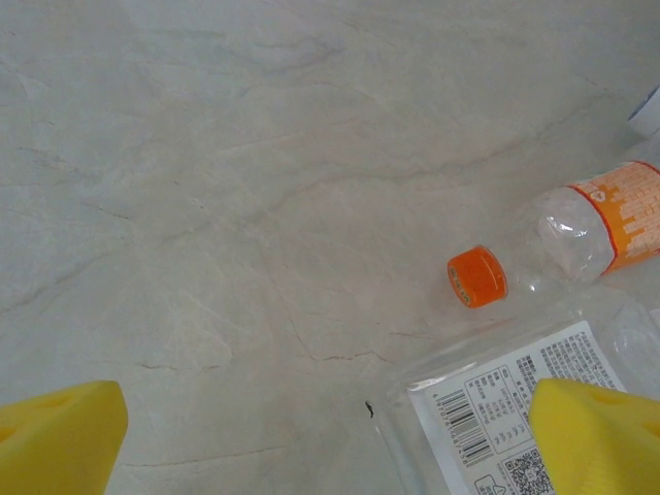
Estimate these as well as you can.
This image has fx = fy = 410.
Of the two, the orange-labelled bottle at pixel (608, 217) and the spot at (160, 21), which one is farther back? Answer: spot at (160, 21)
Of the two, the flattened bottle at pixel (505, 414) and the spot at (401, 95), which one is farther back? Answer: spot at (401, 95)
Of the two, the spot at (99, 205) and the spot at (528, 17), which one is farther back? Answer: spot at (528, 17)
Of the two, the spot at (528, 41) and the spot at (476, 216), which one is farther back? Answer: spot at (528, 41)
